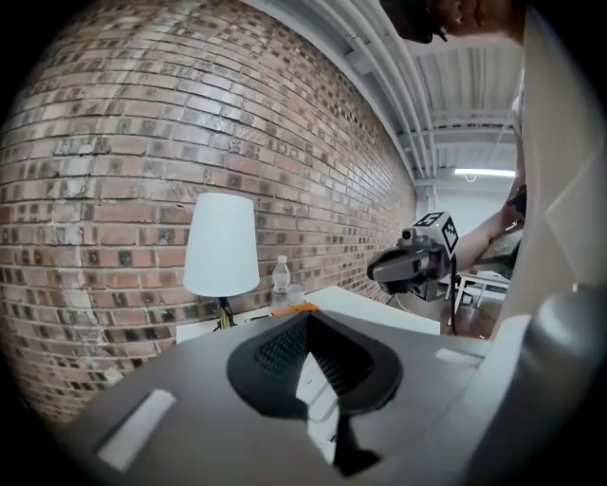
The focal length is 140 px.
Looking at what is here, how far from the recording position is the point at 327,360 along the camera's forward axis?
80mm

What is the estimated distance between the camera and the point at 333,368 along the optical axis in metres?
0.075

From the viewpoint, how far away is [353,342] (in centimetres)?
6.2

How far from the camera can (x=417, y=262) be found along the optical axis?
18.9 centimetres

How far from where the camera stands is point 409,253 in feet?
0.661

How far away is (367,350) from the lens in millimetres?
53

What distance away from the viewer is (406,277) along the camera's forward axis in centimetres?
19.2

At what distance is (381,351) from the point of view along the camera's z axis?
0.051 metres

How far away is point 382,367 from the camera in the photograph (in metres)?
0.042
